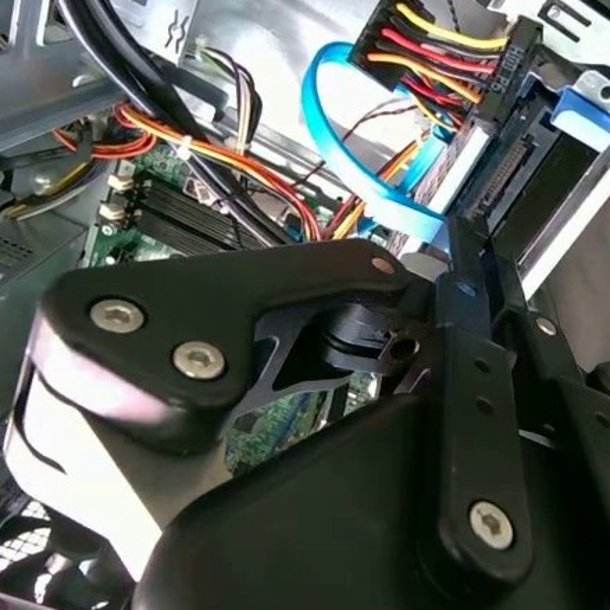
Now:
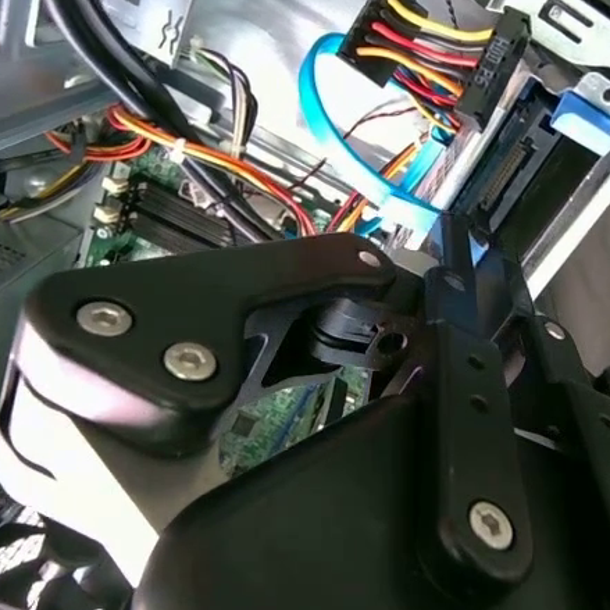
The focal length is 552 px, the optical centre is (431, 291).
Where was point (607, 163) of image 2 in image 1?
[605, 159]
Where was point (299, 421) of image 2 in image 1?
[301, 416]
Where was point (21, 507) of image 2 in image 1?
[28, 501]
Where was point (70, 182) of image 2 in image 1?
[75, 180]
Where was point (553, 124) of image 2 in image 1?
[553, 121]
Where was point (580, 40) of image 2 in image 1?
[578, 39]
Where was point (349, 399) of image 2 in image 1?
[351, 395]
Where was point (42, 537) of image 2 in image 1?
[48, 530]
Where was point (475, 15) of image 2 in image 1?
[476, 15]
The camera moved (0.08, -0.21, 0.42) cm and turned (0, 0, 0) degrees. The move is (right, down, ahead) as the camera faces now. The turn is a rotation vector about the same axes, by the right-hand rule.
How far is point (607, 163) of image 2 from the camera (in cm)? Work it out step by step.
Same point in image 1: (605, 159)
Lens distortion: small
Without the rotation = (605, 159) rotated by (0, 0, 0) degrees = (605, 159)
Shift in y = 159 - 163 = -4 px, too small to triangulate
Estimated depth ~ 15.6 cm
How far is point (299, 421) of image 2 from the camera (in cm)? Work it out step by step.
Same point in image 1: (301, 416)
Lens distortion: small
Without the rotation = (301, 416) rotated by (0, 0, 0) degrees = (301, 416)
Shift in y = 416 - 421 = -5 px, too small to triangulate
Estimated depth ~ 39.0 cm
